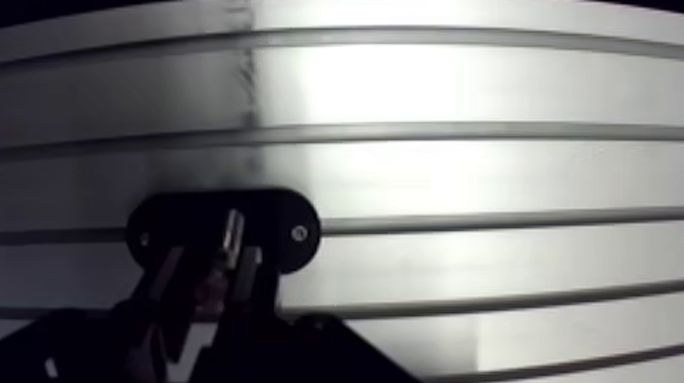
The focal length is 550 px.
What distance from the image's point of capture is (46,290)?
28.8cm

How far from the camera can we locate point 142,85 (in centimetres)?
26.8

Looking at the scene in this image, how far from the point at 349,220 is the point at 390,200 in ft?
0.080

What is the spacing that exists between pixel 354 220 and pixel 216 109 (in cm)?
9.3

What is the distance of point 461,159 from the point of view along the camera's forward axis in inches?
11.19

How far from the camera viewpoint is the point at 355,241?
291 millimetres

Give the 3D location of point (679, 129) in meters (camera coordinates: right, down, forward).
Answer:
(0.211, -0.041, 0.292)

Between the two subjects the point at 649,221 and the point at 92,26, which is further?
the point at 649,221

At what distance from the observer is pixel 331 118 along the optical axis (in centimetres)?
27.6

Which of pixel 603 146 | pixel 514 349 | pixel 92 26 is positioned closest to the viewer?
pixel 92 26

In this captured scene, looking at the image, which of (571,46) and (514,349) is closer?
(571,46)

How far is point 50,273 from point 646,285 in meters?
0.373

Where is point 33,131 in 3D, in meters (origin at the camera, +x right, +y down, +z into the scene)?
(-0.172, -0.036, 0.269)

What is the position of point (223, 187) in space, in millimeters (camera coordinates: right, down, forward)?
(-62, -2, 281)

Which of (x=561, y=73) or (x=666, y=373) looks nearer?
(x=561, y=73)

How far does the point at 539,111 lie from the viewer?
11.05 inches

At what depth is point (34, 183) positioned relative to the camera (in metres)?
0.275

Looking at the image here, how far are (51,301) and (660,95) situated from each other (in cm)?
38.6

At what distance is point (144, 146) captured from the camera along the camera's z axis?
0.913ft

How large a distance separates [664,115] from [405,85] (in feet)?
0.534

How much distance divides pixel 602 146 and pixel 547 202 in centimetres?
4.7

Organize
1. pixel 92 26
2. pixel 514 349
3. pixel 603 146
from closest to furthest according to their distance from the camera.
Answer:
pixel 92 26
pixel 603 146
pixel 514 349

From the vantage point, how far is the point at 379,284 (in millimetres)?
296
